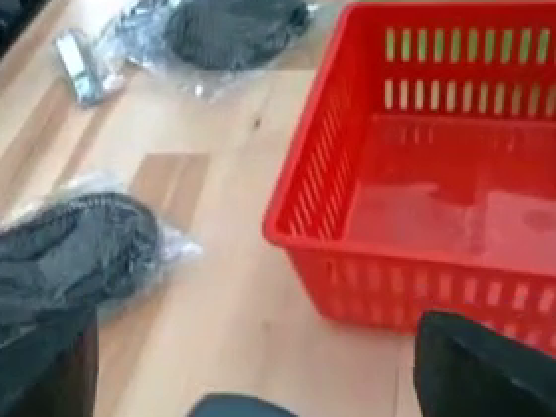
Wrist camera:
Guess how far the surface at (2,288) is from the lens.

About 263 millimeters.

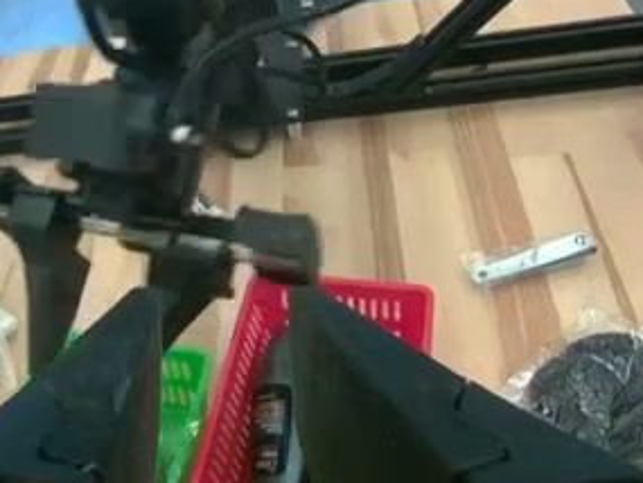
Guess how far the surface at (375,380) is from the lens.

About 79 millimeters.

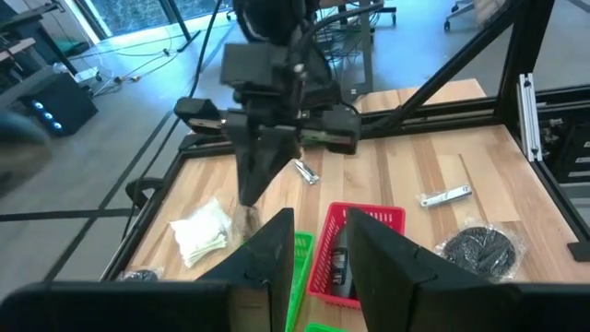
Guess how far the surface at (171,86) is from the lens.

About 3472 millimeters.

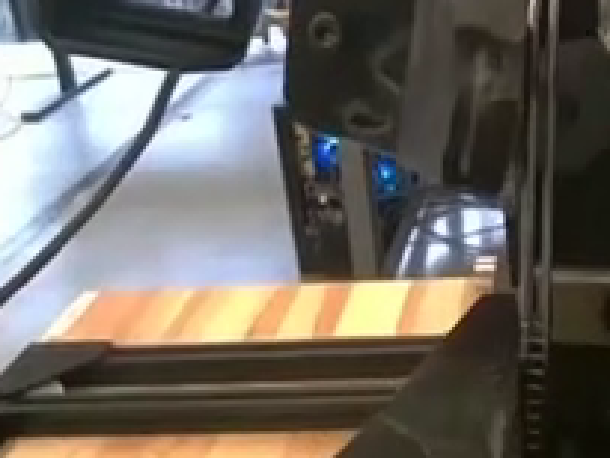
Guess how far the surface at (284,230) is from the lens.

About 3082 millimeters.

